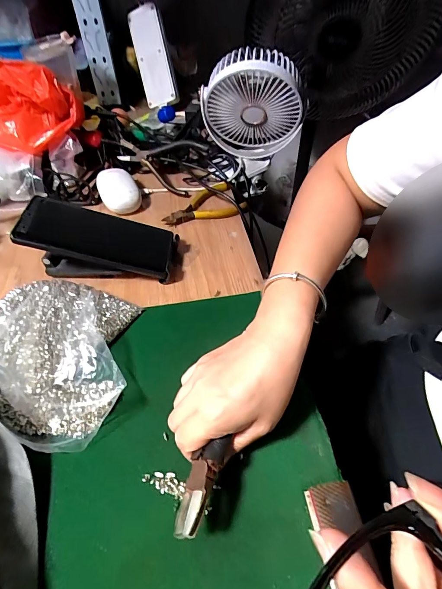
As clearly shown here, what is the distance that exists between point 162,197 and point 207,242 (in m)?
0.134

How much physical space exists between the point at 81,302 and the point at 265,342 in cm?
20.3

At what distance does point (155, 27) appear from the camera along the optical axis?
64.8 centimetres

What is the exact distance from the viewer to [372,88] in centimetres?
77.6

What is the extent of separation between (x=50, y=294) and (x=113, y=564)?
0.776 ft

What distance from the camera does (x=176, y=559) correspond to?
0.229 metres

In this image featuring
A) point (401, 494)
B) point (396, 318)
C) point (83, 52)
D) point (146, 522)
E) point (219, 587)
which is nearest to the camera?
point (401, 494)

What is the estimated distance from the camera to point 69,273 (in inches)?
15.82

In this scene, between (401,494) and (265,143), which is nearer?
(401,494)

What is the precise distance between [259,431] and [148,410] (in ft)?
0.345

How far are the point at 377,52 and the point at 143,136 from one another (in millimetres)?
616

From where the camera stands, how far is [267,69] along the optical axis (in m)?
0.453

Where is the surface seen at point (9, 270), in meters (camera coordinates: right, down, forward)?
(-0.263, -0.029, 0.421)

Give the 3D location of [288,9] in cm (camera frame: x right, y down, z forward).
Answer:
(14.3, -60.5, 71.9)

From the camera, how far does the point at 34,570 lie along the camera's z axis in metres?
0.215

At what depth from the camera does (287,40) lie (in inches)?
30.65

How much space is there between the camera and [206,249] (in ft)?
1.443

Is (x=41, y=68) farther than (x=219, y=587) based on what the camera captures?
Yes

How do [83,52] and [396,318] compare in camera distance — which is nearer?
[83,52]

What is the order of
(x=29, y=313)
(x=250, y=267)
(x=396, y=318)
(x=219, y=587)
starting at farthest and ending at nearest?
(x=396, y=318) > (x=250, y=267) > (x=29, y=313) > (x=219, y=587)

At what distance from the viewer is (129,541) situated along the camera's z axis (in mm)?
236

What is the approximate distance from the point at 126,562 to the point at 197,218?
1.258 ft

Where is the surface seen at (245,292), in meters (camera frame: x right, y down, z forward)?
(0.028, -0.003, 0.390)
